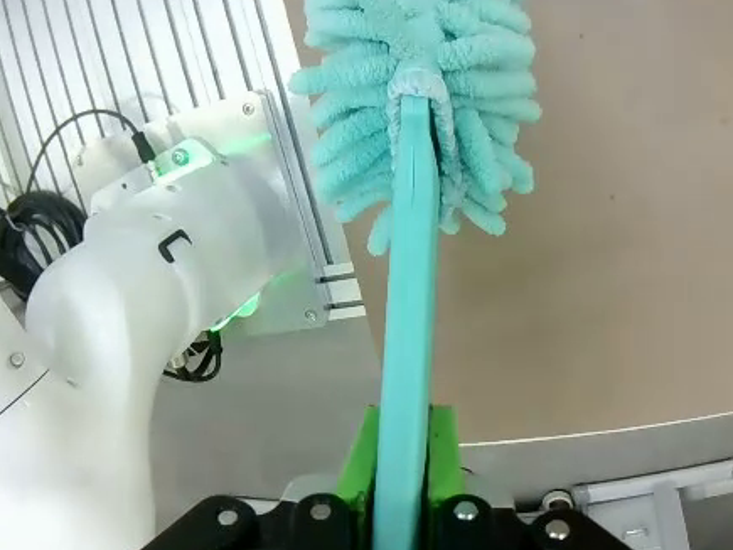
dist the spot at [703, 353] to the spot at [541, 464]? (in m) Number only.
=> 1.180
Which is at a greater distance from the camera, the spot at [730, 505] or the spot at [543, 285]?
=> spot at [730, 505]
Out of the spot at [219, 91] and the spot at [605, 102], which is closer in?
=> spot at [605, 102]
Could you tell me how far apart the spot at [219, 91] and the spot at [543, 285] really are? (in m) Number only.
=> 0.346
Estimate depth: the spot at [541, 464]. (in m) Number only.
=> 1.473
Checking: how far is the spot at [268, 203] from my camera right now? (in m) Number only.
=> 0.553
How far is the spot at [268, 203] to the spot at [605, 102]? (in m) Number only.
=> 0.316
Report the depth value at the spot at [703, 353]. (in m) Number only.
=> 0.392
